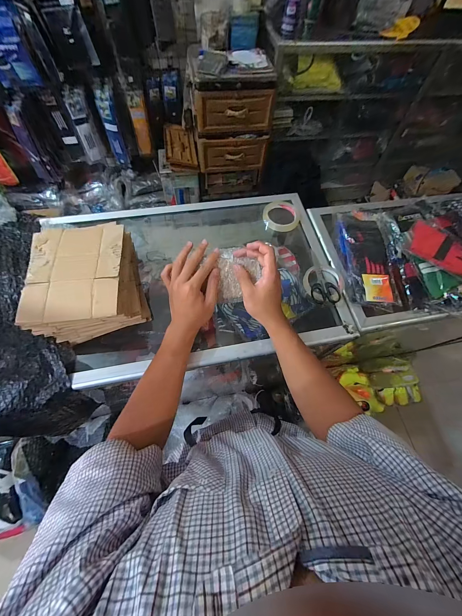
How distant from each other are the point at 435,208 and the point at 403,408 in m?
1.33

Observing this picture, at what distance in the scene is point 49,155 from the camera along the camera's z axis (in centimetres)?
153.2

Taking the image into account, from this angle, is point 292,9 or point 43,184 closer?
point 292,9

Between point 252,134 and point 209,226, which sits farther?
point 209,226

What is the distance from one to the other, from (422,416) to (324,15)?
2.35 metres

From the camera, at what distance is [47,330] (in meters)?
0.42

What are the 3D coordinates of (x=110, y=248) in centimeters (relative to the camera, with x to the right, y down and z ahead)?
(-23.4, -11.5, 46.6)

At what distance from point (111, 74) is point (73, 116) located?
0.33m

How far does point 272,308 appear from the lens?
43.9 cm

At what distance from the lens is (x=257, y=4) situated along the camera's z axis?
123.6 centimetres

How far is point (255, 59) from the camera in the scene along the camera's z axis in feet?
4.13

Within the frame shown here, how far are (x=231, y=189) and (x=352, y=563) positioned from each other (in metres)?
1.92

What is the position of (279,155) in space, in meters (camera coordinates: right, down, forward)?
(0.319, -1.011, 1.603)

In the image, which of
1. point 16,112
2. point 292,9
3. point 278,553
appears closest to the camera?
point 278,553

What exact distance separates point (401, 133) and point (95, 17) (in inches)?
80.04

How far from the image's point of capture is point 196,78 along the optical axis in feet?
3.83

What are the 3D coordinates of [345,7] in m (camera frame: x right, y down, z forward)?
(0.609, -1.593, 1.279)

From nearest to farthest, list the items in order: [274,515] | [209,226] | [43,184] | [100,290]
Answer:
[274,515]
[100,290]
[43,184]
[209,226]

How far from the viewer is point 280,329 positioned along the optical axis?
440 millimetres

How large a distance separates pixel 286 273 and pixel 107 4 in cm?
156.3

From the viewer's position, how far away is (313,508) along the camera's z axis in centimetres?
22.4

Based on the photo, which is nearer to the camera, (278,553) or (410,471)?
(278,553)

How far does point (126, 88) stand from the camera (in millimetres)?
1375
